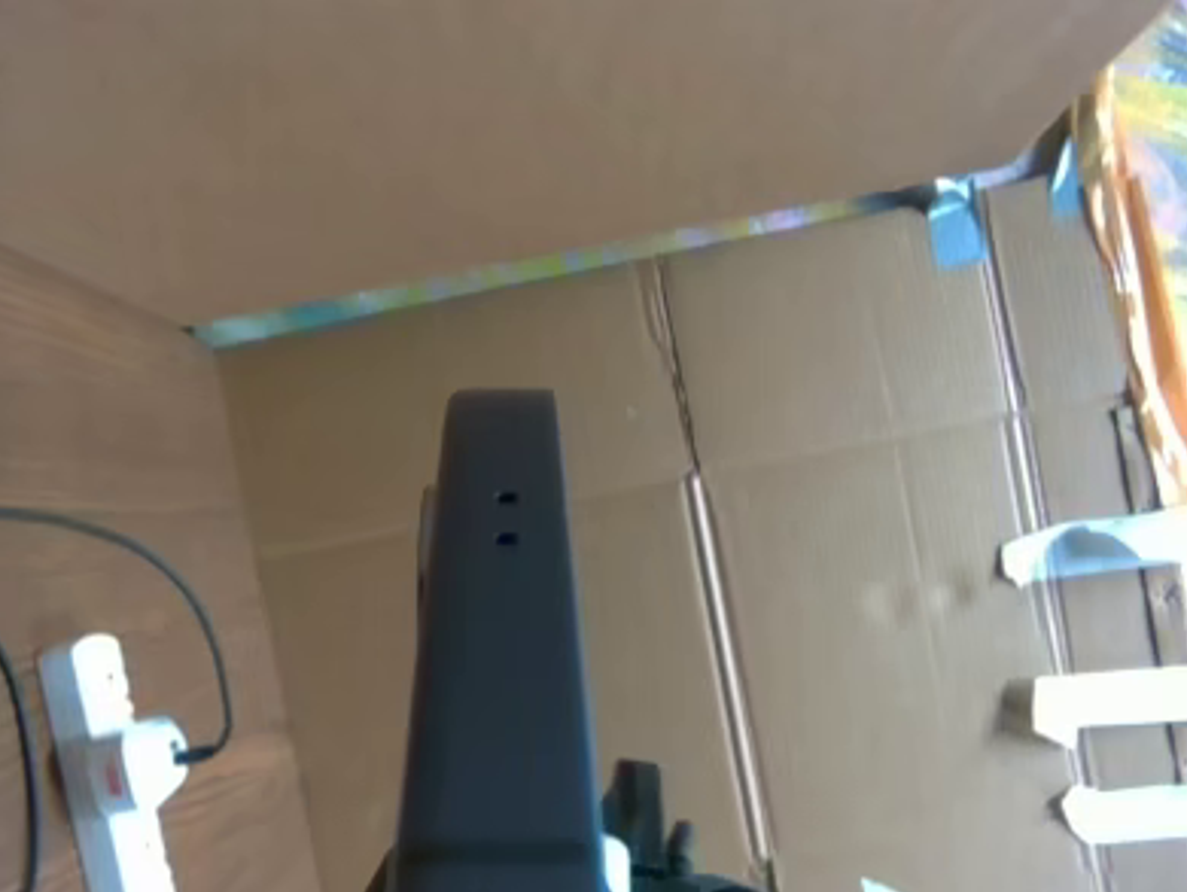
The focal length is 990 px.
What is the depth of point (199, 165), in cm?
57.5
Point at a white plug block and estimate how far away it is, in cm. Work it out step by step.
Pixel: (117, 747)
Edge pixels: (71, 817), (171, 793)
Apparent size = sqrt((171 - 71)**2 + (817 - 793)**2) = 103 px
Physical size ~ 6.1 cm
Depth = focal length * physical size / apparent size = 990 * 6.1 / 103 = 58.6 cm
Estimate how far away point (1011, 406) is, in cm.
89.7
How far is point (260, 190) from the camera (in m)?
0.62
